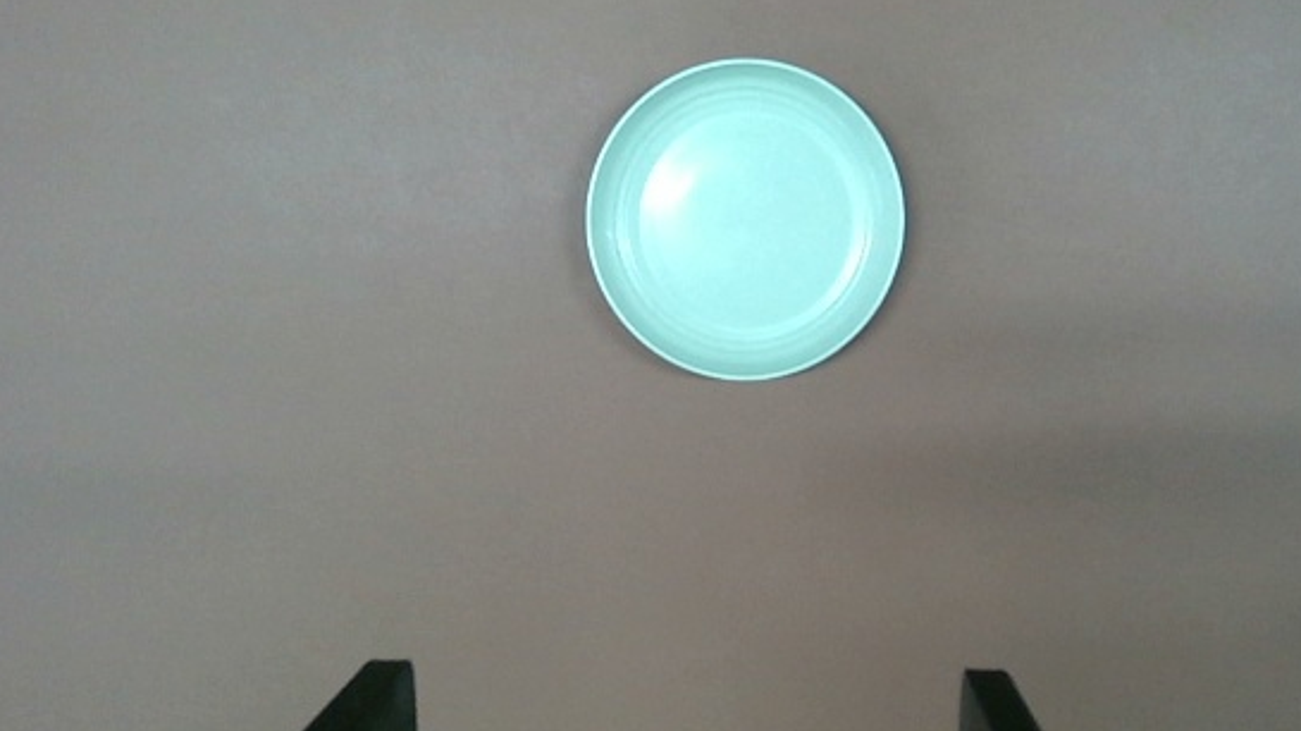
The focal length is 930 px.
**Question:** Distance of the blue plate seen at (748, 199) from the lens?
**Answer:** Roughly 599 mm

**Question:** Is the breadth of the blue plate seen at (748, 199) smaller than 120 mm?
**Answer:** No

